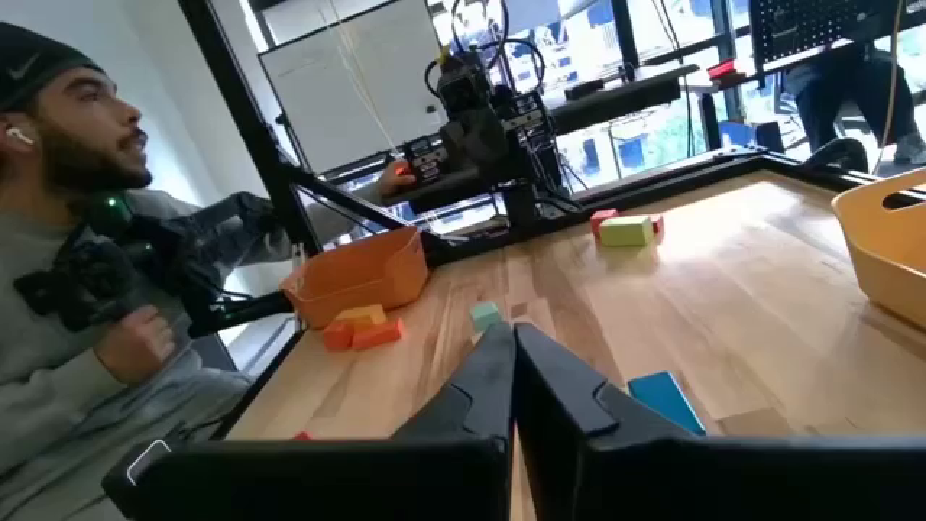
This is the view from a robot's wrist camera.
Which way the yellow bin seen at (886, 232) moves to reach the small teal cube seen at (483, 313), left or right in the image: left.
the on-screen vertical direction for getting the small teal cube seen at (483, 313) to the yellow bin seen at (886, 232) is up
